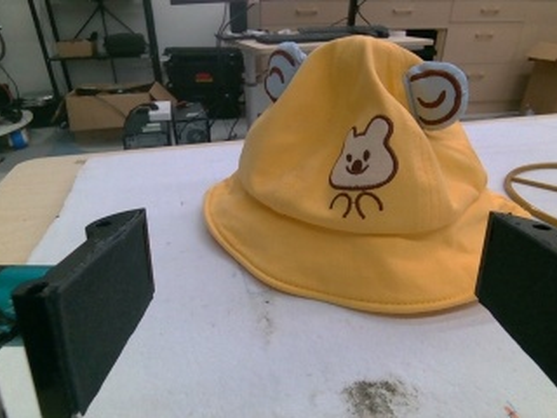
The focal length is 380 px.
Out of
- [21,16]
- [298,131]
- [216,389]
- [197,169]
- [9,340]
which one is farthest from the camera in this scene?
[21,16]

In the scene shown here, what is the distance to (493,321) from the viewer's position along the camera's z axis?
0.20m

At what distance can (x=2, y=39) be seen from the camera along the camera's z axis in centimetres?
258.7

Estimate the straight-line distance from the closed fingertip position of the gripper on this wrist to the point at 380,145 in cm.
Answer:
10.0

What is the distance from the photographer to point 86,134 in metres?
2.33

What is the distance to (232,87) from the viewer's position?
106.06 inches

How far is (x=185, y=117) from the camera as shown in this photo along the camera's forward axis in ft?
5.53

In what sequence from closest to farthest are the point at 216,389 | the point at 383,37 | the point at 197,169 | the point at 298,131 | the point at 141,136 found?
the point at 216,389 < the point at 298,131 < the point at 197,169 < the point at 141,136 < the point at 383,37

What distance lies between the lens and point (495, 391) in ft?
0.54

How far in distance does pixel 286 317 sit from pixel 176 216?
0.453 feet

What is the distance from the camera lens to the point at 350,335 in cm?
19.3

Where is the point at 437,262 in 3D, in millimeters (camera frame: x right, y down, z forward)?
(88, 29, 208)

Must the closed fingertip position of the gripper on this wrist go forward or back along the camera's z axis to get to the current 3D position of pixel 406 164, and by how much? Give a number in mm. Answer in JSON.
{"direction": "forward", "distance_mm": 79}

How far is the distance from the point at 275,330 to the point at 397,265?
73 mm

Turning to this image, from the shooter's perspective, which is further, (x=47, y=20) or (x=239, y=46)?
(x=47, y=20)

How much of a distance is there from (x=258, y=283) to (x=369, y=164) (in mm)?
96

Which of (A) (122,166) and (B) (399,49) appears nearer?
(B) (399,49)

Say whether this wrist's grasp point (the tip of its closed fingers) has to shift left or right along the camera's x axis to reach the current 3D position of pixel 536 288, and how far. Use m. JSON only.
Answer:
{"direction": "right", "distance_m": 0.046}

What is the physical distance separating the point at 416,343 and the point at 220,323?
0.332 feet

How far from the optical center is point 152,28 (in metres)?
2.56

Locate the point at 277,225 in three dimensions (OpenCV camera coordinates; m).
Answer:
(0.000, 0.010, 0.234)

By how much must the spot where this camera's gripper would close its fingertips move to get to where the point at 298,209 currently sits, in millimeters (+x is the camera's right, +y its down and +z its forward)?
(3, -7, 107)

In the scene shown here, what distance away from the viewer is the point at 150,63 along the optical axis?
2826mm

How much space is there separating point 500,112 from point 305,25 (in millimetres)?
1703

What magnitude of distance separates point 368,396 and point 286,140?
15.1cm

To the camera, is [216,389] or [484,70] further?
[484,70]

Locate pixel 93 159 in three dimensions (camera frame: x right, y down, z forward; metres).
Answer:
(-0.201, -0.054, 0.407)
